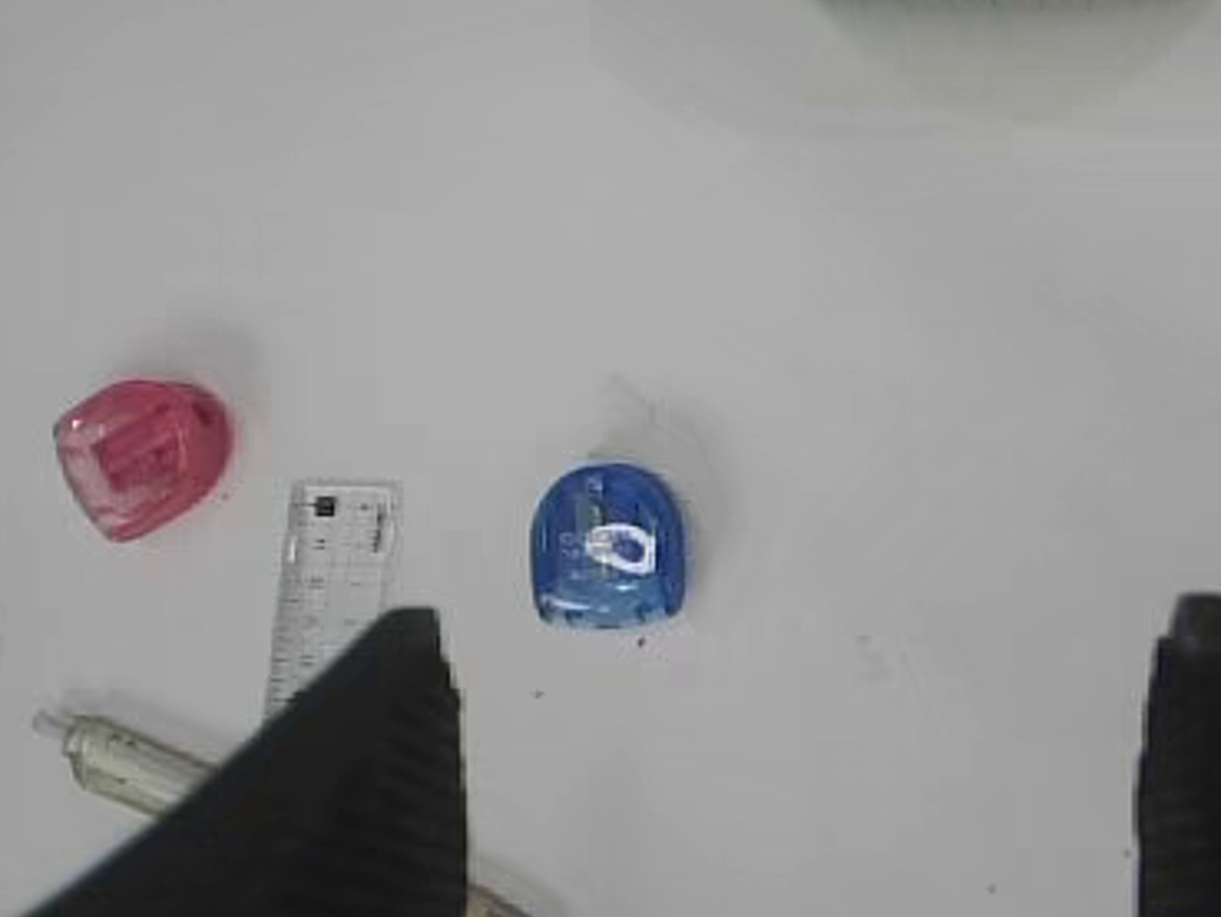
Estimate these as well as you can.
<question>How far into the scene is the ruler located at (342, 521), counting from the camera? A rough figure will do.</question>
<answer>17 in</answer>
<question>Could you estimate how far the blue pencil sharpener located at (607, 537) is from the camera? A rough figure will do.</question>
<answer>16 in</answer>
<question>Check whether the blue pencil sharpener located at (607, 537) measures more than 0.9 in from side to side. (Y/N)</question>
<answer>Y</answer>
